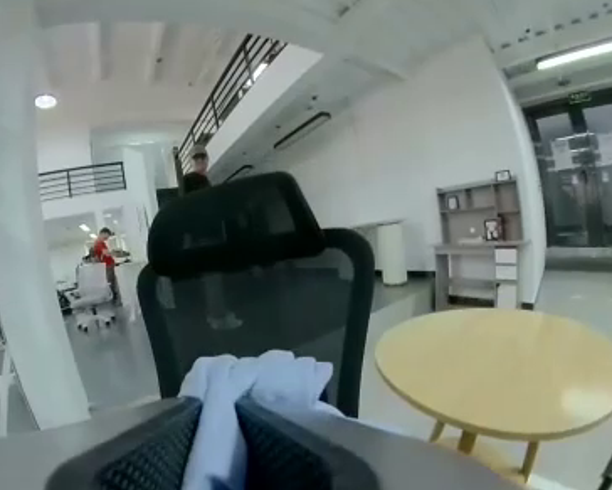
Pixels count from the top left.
From the camera, how far is point [111, 327], in meters? Leave out the unit.
2.42
How much distance separates the camera from point [202, 138], in meters? Leave out the unit.
4.83
What distance separates point [199, 74] from point [202, 138], in meters? Leave out the unit.
1.61
depth of point [283, 196]
I need it in meters. Leave out the unit.
0.45
